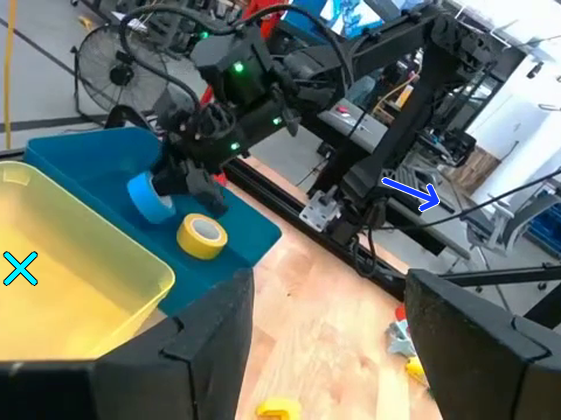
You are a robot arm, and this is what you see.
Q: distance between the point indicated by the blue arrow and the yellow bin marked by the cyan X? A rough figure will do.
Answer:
1121 millimeters
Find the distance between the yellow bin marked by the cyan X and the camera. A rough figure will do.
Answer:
339 millimeters
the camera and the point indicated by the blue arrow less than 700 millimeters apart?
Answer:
No
